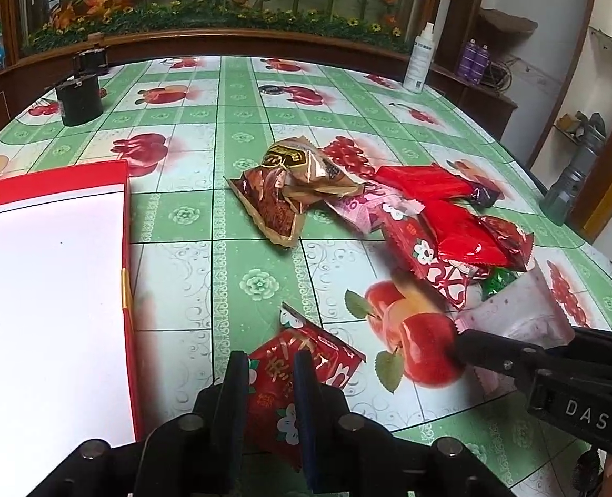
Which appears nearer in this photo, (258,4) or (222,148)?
(222,148)

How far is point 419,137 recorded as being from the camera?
428mm

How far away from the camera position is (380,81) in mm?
644

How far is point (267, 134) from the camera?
1.100 ft

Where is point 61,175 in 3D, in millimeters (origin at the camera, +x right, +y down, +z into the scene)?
(-184, -61, 193)

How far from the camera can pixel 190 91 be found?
0.41 meters

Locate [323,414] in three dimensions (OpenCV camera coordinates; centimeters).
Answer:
(0.6, 4.5, 8.0)

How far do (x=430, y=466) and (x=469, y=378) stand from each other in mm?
133

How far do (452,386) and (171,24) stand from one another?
141.7 cm

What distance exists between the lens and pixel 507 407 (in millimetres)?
159

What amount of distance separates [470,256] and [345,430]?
17.7 cm

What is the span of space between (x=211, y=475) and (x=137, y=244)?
0.564ft

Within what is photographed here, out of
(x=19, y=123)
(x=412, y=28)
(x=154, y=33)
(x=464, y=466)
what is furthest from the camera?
(x=412, y=28)

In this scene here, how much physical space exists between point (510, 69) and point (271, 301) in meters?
1.93

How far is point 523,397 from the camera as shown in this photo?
166 millimetres

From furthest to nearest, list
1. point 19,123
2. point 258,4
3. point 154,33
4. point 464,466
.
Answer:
point 258,4 → point 154,33 → point 19,123 → point 464,466

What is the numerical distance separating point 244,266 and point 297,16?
1350 millimetres

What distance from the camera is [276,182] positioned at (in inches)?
8.17

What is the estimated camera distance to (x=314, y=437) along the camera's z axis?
0.07 meters

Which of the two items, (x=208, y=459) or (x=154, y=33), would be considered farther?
(x=154, y=33)

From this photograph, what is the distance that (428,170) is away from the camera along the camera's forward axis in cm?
30.9

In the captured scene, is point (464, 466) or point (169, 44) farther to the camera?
point (169, 44)

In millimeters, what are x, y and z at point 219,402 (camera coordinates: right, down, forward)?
(-24, 43, 82)
